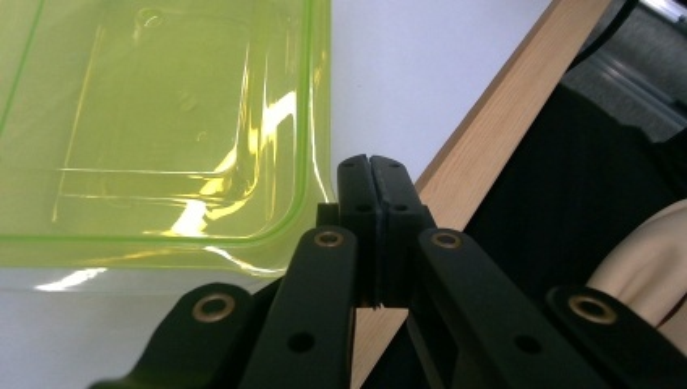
Camera distance of the spot at <114, 146>?
A. 9 centimetres B. 14 centimetres C. 5 centimetres
B
So is the spot at <321, 177> further from the camera than 6 centimetres, would you say?
A. Yes B. No
A
Camera-to-spot at <608, 55> range?
A. 126 centimetres B. 58 centimetres
A
Give me the direct distance from the spot at <608, 55> to the spot at <488, 289>.
A. 25 centimetres B. 46 centimetres C. 86 centimetres D. 161 centimetres
D
Which is nearer to the camera, would you say: the spot at <488, 289> or the spot at <360, 29>?
A. the spot at <488, 289> B. the spot at <360, 29>
A
Is the spot at <546, 49> nearer to the camera than the spot at <237, 198>, or the other way round?
A. the spot at <237, 198> B. the spot at <546, 49>
A
Now find how far the spot at <237, 198> is from the spot at <321, 177>.
A. 2 centimetres B. 4 centimetres
B
